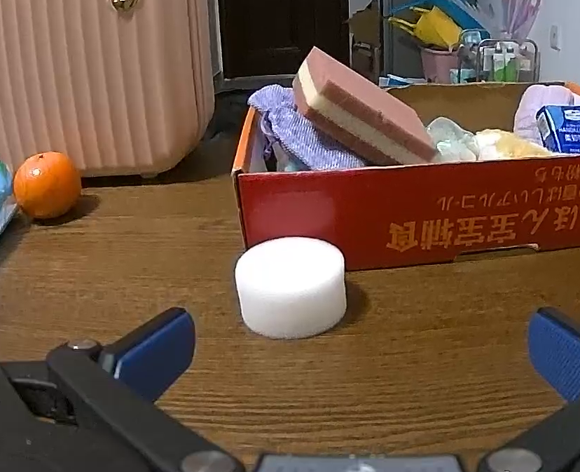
Next, the distance between pixel (192, 238) and pixel (74, 301). I need it in centimeters. Tell me briefly. Answer: Approximately 10.7 centimetres.
Pixel (1, 234) and pixel (281, 207): which is further from the camera? Tell me briefly. Answer: Looks like pixel (1, 234).
Depth to pixel (503, 385), please. I need it in centimeters. Tell me briefly. Answer: Estimated at 23.0 centimetres.
